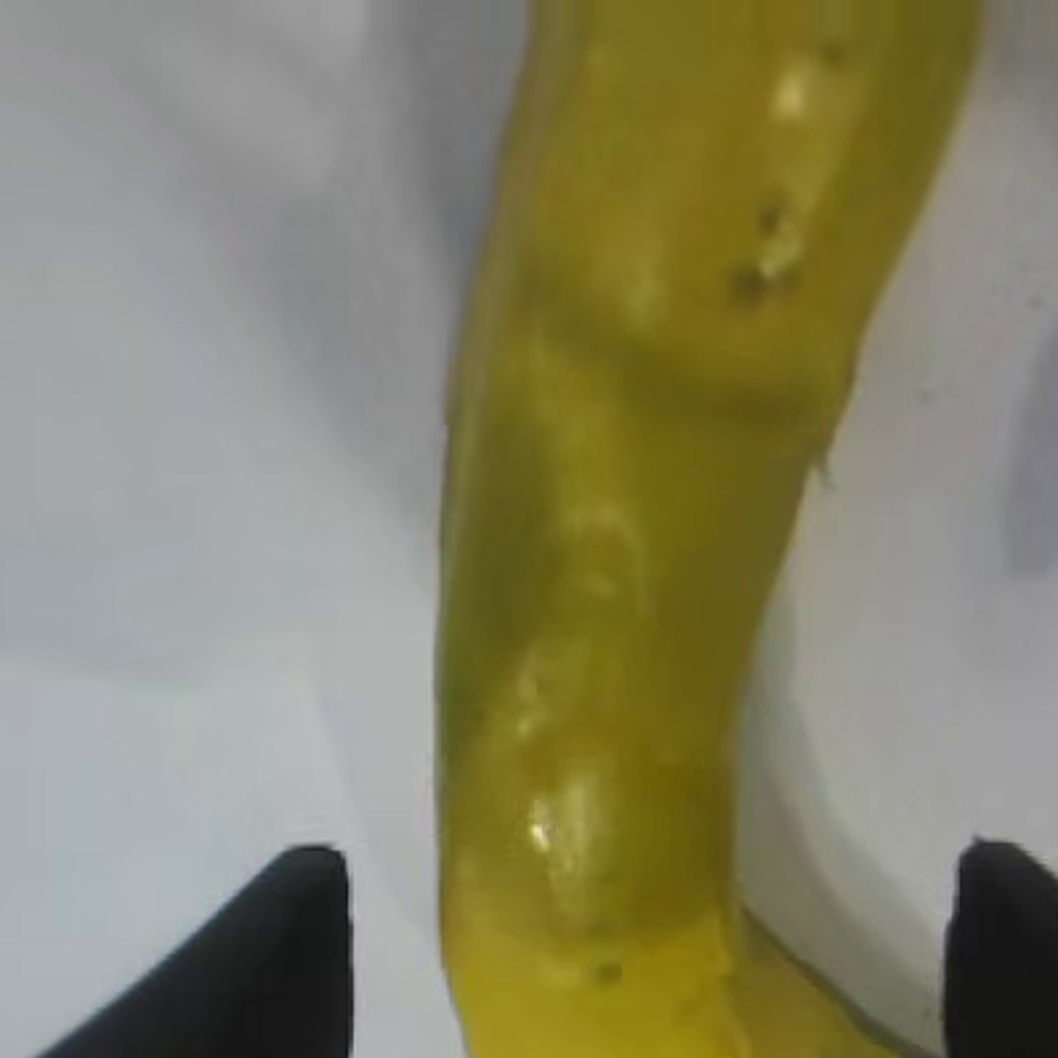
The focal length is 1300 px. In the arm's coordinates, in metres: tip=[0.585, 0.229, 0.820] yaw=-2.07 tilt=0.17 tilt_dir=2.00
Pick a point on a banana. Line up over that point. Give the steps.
Banana: at (719, 160)
Going straight down, the gripper lands at: (648, 934)
Gap right in the picture ≈ 0.005 m
Gap up in the picture ≈ 0.069 m
Picture right, in the arm's axes = (cos(yaw), sin(yaw)) = (cos(-2.07), sin(-2.07)) = (-0.479, -0.878)
Picture up, in the arm's axes = (-sin(yaw), cos(yaw)) = (0.878, -0.479)
Move = gap right × picture right + gap up × picture up = 0.005 × (-0.479, -0.878) + 0.069 × (0.878, -0.479) = (0.058, -0.037) m
New position = tip + move = (0.585, 0.229) + (0.058, -0.037) = (0.643, 0.192) m
Length of the move = √(0.058² + (-0.037)²) = 0.069 m
Lined up already (within 0.02 m)? 0.069 ≥ 0.02, so no
